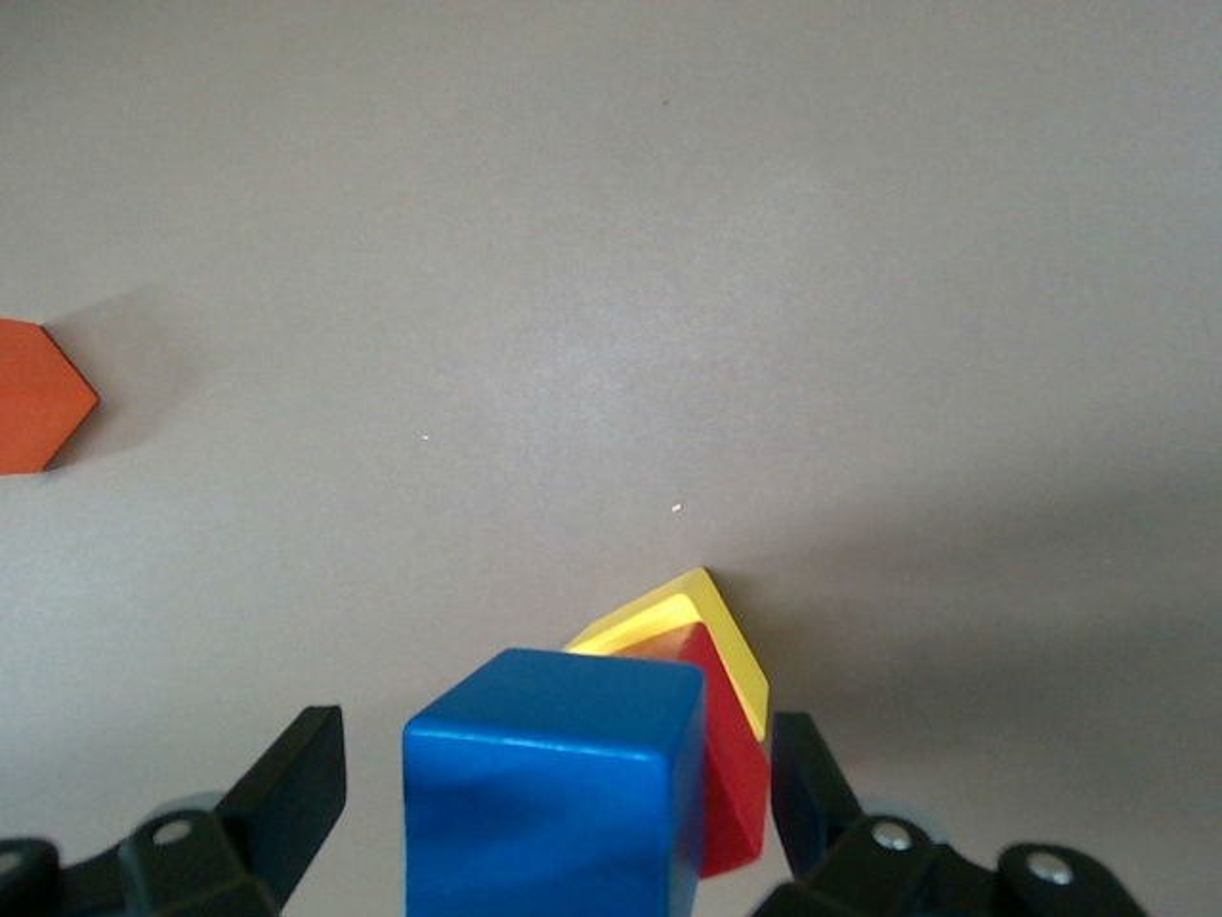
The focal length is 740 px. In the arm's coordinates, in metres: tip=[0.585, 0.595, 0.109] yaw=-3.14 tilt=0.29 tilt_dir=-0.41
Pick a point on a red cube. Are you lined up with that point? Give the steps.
Red cube: pixel (730, 767)
Going straight down, the gripper lands at: (567, 730)
Gap right in the image ≈ 0.034 m
Gap up in the image ≈ -0.012 m
Image right, in the arm's axes = (cos(yaw), sin(yaw)) = (cos(-3.14), sin(-3.14)) = (-1.000, -0.002)
Image up, in the arm's axes = (-sin(yaw), cos(yaw)) = (0.002, -1.000)
Move = gap right × image right + gap up × image up = 0.034 × (-1.000, -0.002) + (-0.012) × (0.002, -1.000) = (-0.034, 0.012) m
Goal = tip + move = (0.585, 0.595) + (-0.034, 0.012) = (0.551, 0.607) m
Length of the move = √((-0.034)² + 0.012²) = 0.036 m
Lined up (within 0.02 m)? 0.036 ≥ 0.02, so no
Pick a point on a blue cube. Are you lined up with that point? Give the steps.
Blue cube: pixel (554, 793)
Going straight down, the gripper lands at: (567, 730)
Gap right in the image ≈ 0.010 m
Gap up in the image ≈ 0.003 m
Image right, in the arm's axes = (cos(yaw), sin(yaw)) = (cos(-3.14), sin(-3.14)) = (-1.000, -0.002)
Image up, in the arm's axes = (-sin(yaw), cos(yaw)) = (0.002, -1.000)
Move = gap right × image right + gap up × image up = 0.010 × (-1.000, -0.002) + 0.003 × (0.002, -1.000) = (-0.010, -0.003) m
Goal = tip + move = (0.585, 0.595) + (-0.010, -0.003) = (0.575, 0.592) m
Length of the move = √((-0.010)² + (-0.003)²) = 0.010 m
Lined up (within 0.02 m)? 0.010 < 0.02, so yes
